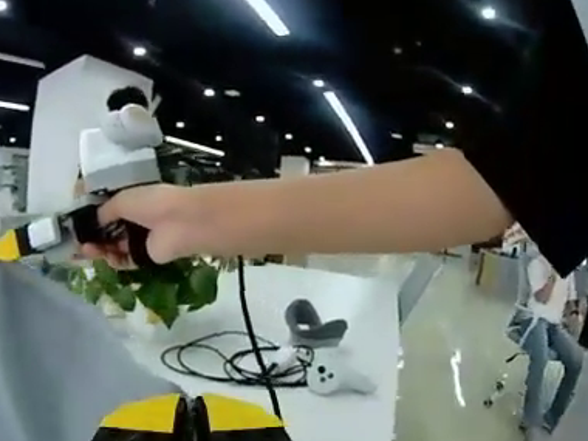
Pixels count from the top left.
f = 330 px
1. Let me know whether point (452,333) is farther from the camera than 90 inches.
yep
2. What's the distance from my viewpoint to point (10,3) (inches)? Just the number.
67
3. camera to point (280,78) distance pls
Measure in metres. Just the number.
4.27
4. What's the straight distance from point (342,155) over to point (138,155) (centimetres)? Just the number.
594
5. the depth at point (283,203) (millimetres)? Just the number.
214
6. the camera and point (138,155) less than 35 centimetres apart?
yep
